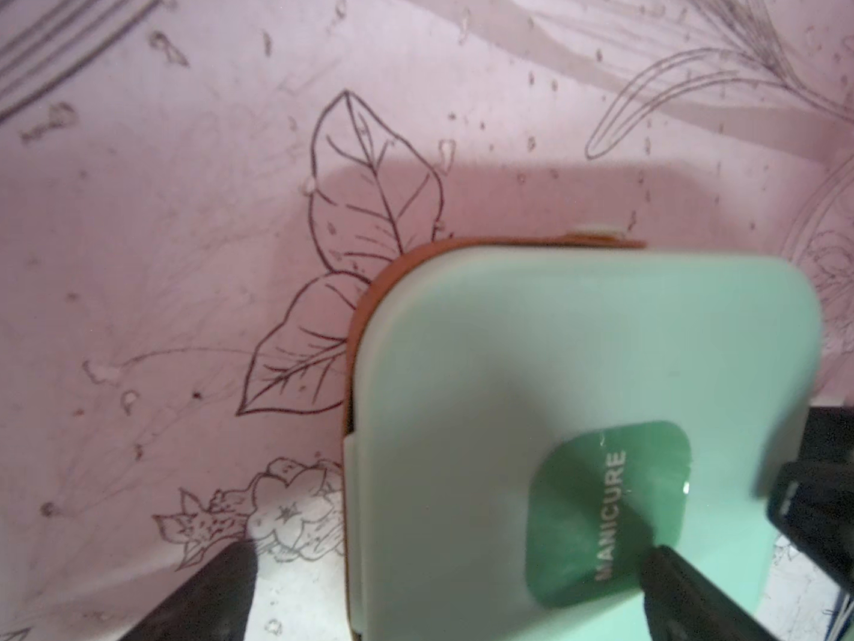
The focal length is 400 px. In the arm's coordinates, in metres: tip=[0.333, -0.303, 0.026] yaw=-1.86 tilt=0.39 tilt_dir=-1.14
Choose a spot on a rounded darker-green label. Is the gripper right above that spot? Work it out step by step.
Rounded darker-green label: pixel (611, 483)
Spot straight below the gripper: (450, 569)
Error right in the picture ≈ 0.031 m
Error up in the picture ≈ 0.025 m
Picture right, in the arm's axes = (cos(yaw), sin(yaw)) = (cos(-1.86), sin(-1.86)) = (-0.285, -0.958)
Picture up, in the arm's axes = (-sin(yaw), cos(yaw)) = (0.958, -0.285)
Move = error right · picture right + error up · picture up = 0.031 · (-0.285, -0.958) + 0.025 · (0.958, -0.285) = (0.015, -0.037) m
Target = tip + move = (0.333, -0.303) + (0.015, -0.037) = (0.348, -0.340) m
Distance to move = √(0.015² + (-0.037)²) = 0.040 m
Lined up (within 0.02 m)? 0.040 ≥ 0.02, so no
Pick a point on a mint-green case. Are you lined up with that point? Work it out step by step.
Mint-green case: pixel (523, 347)
Spot straight below the gripper: (450, 569)
Error right in the picture ≈ 0.009 m
Error up in the picture ≈ 0.054 m
Picture right, in the arm's axes = (cos(yaw), sin(yaw)) = (cos(-1.86), sin(-1.86)) = (-0.285, -0.958)
Picture up, in the arm's axes = (-sin(yaw), cos(yaw)) = (0.958, -0.285)
Move = error right · picture right + error up · picture up = 0.009 · (-0.285, -0.958) + 0.054 · (0.958, -0.285) = (0.049, -0.024) m
Target = tip + move = (0.333, -0.303) + (0.049, -0.024) = (0.382, -0.327) m
Distance to move = √(0.049² + (-0.024)²) = 0.055 m
Lined up (within 0.02 m)? 0.055 ≥ 0.02, so no
